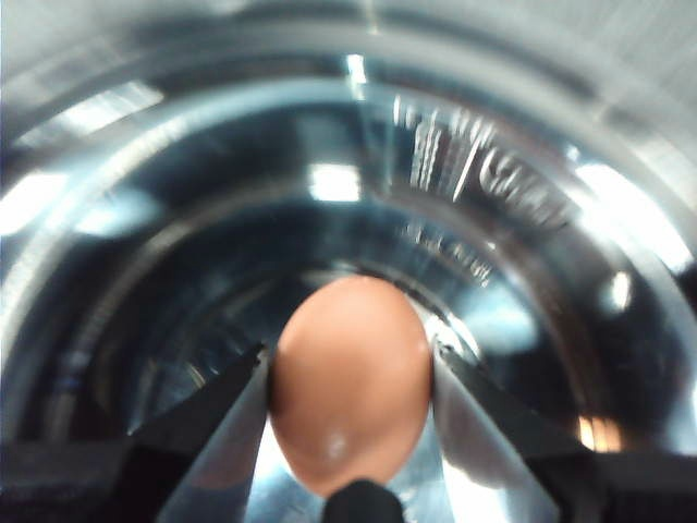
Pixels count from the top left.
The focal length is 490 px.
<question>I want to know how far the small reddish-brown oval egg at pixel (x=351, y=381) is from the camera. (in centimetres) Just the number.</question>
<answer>11.3</answer>
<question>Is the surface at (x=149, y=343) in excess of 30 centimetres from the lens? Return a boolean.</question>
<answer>False</answer>
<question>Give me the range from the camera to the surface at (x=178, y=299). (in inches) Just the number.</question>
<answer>7.2</answer>
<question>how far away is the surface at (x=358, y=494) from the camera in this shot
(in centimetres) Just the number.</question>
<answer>7.2</answer>
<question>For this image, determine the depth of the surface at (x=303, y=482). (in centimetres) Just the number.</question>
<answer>11.9</answer>
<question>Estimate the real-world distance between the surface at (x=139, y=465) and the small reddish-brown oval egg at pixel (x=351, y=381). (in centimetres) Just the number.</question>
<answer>5.7</answer>
